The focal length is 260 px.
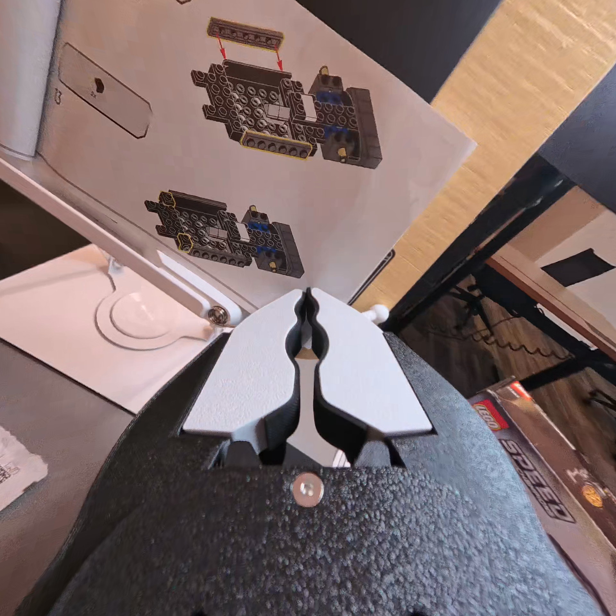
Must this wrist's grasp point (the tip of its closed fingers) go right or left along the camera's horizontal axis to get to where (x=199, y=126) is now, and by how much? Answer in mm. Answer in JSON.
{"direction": "left", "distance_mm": 48}

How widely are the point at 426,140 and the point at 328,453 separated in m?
0.298

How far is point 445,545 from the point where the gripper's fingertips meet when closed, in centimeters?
11.4

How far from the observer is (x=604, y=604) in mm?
213

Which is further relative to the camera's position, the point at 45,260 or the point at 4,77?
the point at 45,260

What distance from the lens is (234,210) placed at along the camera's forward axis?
126 mm

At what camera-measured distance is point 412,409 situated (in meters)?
0.069

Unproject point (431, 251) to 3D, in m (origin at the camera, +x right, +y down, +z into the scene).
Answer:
(0.060, -0.028, 0.126)

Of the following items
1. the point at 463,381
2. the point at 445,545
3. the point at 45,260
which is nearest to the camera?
the point at 445,545

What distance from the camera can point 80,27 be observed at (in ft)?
0.357

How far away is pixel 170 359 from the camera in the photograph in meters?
0.270

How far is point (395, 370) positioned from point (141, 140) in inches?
5.91

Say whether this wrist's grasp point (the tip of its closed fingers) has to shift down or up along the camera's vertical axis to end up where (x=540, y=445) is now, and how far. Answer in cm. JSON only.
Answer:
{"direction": "down", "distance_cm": 13.7}

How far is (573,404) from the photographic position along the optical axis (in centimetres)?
247.4

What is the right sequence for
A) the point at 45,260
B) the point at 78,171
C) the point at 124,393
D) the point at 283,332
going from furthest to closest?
the point at 45,260 → the point at 124,393 → the point at 78,171 → the point at 283,332

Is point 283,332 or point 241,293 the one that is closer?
point 283,332

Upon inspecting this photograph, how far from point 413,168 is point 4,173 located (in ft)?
0.680

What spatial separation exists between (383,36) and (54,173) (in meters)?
0.170

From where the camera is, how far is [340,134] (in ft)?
0.346

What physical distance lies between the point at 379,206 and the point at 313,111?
46 millimetres

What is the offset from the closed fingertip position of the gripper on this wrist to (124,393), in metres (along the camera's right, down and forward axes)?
(-0.165, 0.085, 0.089)

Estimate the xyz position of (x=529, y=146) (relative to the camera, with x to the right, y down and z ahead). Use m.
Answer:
(0.093, -0.067, 0.108)

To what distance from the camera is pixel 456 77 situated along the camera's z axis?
0.102 meters

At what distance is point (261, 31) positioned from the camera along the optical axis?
99mm

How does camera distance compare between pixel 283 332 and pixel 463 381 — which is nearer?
pixel 283 332

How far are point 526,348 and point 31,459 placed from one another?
138.96 inches

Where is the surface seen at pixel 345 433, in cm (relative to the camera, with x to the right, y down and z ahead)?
(1.0, 3.4, 6.9)
